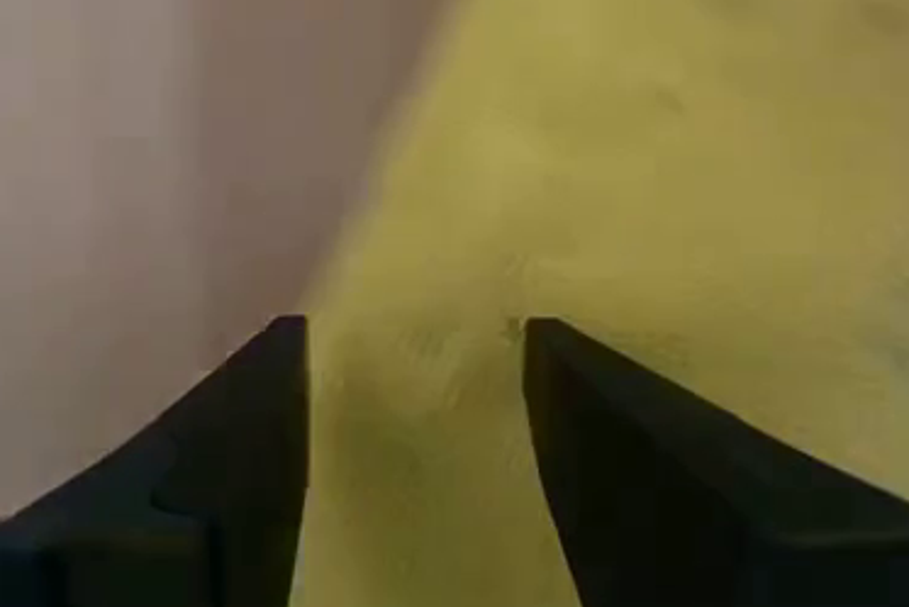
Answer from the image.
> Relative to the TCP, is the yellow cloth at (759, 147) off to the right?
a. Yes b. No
a.
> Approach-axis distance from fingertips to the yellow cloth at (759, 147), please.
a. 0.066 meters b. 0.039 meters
b.
